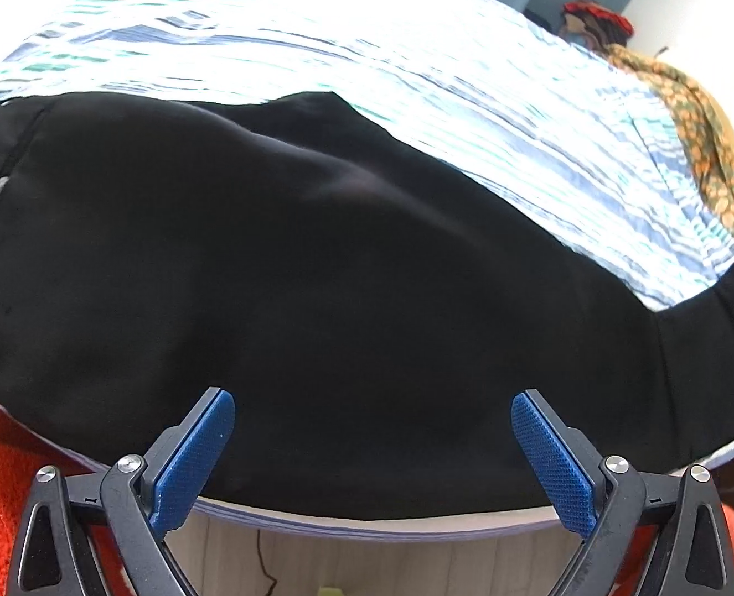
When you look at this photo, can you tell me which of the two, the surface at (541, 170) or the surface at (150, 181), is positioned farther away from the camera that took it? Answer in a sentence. Of the surface at (541, 170) and the surface at (150, 181), the more distant from the viewpoint is the surface at (541, 170).
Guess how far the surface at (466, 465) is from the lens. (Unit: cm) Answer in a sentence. From where the picture was taken, the surface at (466, 465) is about 13.9 cm away.
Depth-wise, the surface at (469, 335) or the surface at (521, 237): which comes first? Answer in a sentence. Out of the surface at (469, 335) and the surface at (521, 237), closest to the camera is the surface at (469, 335).
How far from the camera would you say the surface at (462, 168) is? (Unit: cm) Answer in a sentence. The depth of the surface at (462, 168) is 25.7 cm.
